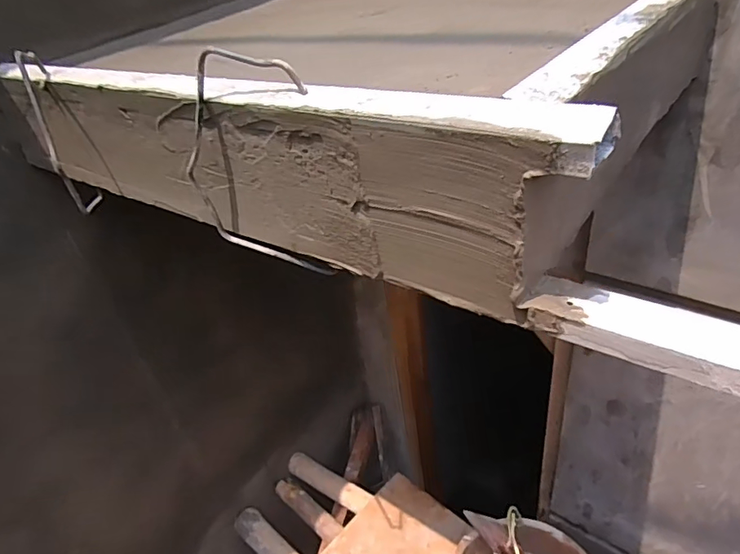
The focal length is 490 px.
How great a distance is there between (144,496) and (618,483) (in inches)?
41.18

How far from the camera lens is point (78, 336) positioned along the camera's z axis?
2.854 feet

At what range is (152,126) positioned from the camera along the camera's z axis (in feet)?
1.496

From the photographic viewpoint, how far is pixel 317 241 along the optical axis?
1.282 feet

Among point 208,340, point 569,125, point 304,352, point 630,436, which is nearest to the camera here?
point 569,125

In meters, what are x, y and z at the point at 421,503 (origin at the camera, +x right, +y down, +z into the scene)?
(0.136, 0.595, 1.287)

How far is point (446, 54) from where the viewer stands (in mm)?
430

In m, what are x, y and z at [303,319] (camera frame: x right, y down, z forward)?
(-0.183, 0.118, 1.368)

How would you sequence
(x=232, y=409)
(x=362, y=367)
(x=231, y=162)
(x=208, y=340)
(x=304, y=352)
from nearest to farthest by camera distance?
(x=231, y=162) → (x=208, y=340) → (x=232, y=409) → (x=304, y=352) → (x=362, y=367)

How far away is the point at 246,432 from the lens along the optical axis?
1.306m

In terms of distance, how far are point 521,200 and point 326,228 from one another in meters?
0.165

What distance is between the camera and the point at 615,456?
1.055 metres

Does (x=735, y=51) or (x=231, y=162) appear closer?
(x=231, y=162)

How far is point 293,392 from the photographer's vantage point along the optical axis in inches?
55.56

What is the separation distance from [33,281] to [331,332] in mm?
790

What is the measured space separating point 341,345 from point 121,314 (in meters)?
0.703

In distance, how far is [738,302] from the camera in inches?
27.91

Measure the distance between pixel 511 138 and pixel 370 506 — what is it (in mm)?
1256

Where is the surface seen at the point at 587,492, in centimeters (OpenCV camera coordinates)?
(53.7, 53.3, 119.1)

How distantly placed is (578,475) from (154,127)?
46.51 inches

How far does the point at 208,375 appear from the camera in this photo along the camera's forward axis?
3.809ft

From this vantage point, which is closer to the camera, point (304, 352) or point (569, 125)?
point (569, 125)

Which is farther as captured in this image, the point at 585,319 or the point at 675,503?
the point at 675,503
